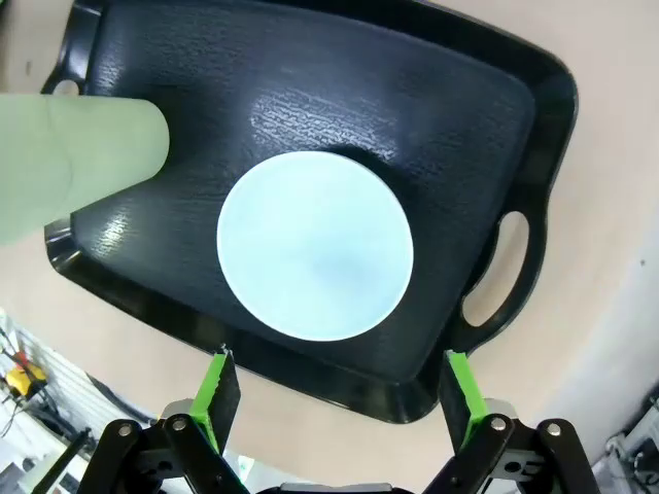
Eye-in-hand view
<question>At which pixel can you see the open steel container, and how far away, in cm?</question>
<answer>I don't see the open steel container anywhere in the frame.</answer>
<question>How much is the distance from the spot at (352, 427) to the spot at (541, 345)? A rough figure will do. Use a full sentence.</question>
<answer>The estimated distance from the spot at (541, 345) to the spot at (352, 427) is 18cm.</answer>
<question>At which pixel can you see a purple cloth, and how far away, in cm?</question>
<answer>The camera can't see the purple cloth from here.</answer>
<question>Is a bowl visible? True or false?</question>
<answer>true</answer>
